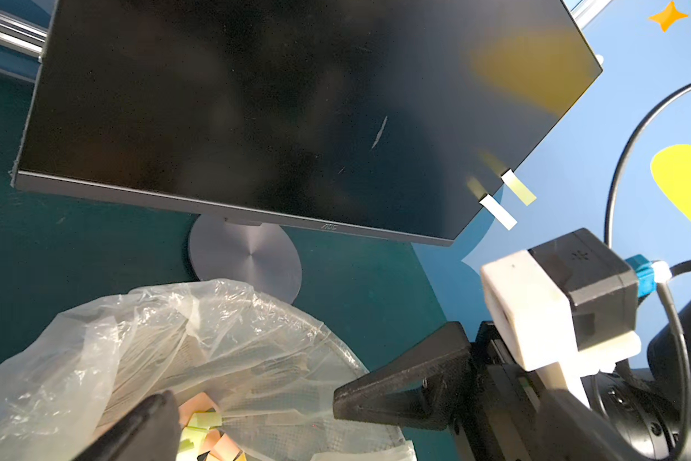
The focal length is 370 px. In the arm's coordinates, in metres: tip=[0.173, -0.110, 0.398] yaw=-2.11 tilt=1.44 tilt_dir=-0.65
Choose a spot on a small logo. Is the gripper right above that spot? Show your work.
Small logo: at (330, 227)
Spot straight below the gripper: below the picture
Gap right in the picture ≈ 0.117 m
Gap up in the picture ≈ 0.311 m
Picture right, in the arm's axes = (cos(yaw), sin(yaw)) = (cos(-2.11), sin(-2.11)) = (-0.513, -0.858)
Picture up, in the arm's axes = (-sin(yaw), cos(yaw)) = (0.858, -0.513)
Move = gap right × picture right + gap up × picture up = 0.117 × (-0.513, -0.858) + 0.311 × (0.858, -0.513) = (0.207, -0.260) m
New position = tip + move = (0.173, -0.110) + (0.207, -0.260) = (0.380, -0.370) m
Length of the move = √(0.207² + (-0.260)²) = 0.332 m
Lined up (within 0.02 m)? 0.332 ≥ 0.02, so no
